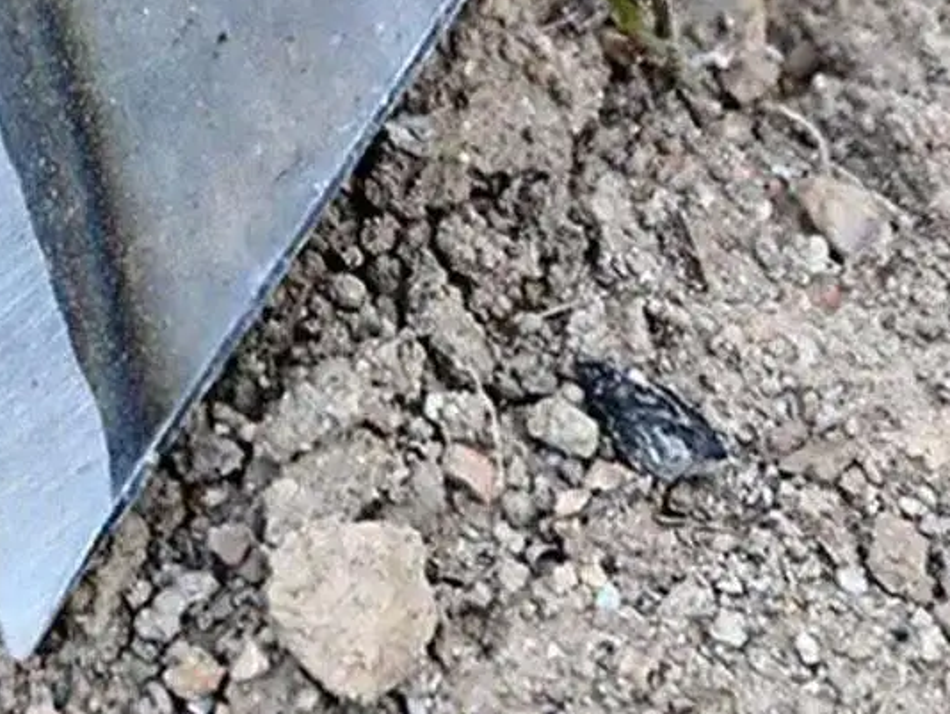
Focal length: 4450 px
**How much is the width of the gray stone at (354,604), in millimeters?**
Approx. 17 mm

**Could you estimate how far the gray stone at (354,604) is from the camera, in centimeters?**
Approx. 42.6 cm

